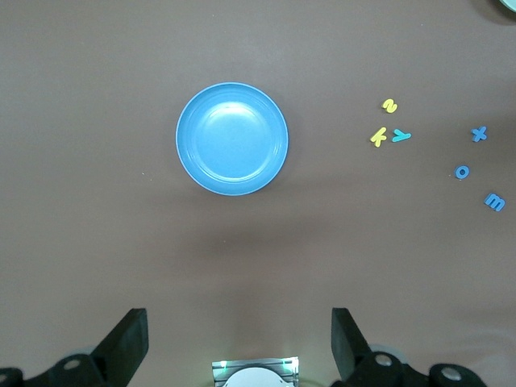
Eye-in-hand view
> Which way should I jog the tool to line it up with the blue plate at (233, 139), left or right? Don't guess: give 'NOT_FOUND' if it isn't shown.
left
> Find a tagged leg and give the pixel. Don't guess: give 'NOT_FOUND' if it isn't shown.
NOT_FOUND
